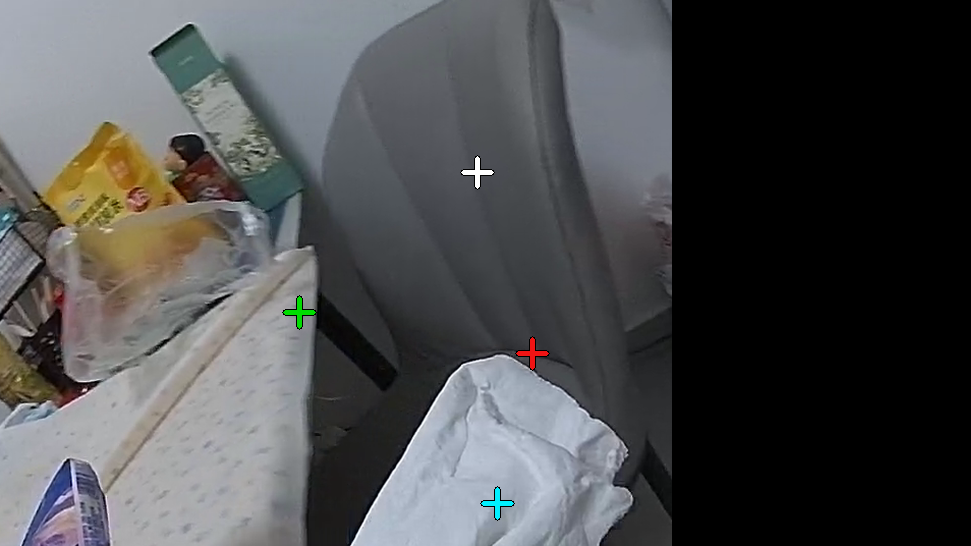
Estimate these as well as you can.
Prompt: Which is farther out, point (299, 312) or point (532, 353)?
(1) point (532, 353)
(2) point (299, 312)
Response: 1

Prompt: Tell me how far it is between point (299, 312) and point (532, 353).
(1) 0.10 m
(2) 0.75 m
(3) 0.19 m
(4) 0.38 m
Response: 4

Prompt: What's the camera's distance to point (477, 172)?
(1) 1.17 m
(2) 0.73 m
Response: 2

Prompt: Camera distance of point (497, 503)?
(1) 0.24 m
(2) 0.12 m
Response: 2

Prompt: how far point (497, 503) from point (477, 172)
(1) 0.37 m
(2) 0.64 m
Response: 2

